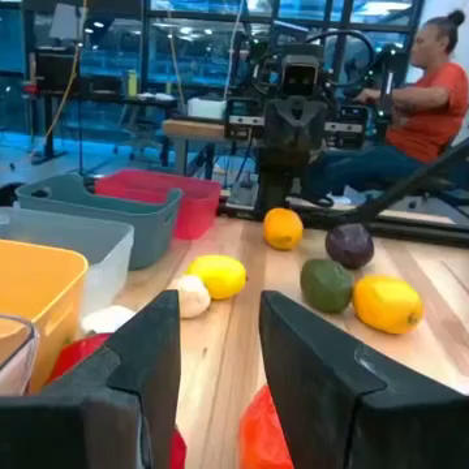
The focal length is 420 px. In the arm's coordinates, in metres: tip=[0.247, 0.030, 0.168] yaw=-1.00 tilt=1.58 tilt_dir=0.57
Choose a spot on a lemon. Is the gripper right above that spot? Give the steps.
Lemon: pixel (219, 269)
Spot straight below the gripper: below the picture
Gap right in the picture ≈ 0.043 m
Gap up in the picture ≈ 0.334 m
Picture right, in the arm's axes = (cos(yaw), sin(yaw)) = (cos(-1.00), sin(-1.00)) = (0.540, -0.841)
Picture up, in the arm's axes = (-sin(yaw), cos(yaw)) = (0.841, 0.540)
Move = gap right × picture right + gap up × picture up = 0.043 × (0.540, -0.841) + 0.334 × (0.841, 0.540) = (0.304, 0.144) m
Goal = tip + move = (0.247, 0.030) + (0.304, 0.144) = (0.551, 0.174) m
Distance to move = √(0.304² + 0.144²) = 0.336 m
Lined up (within 0.02 m)? 0.336 ≥ 0.02, so no
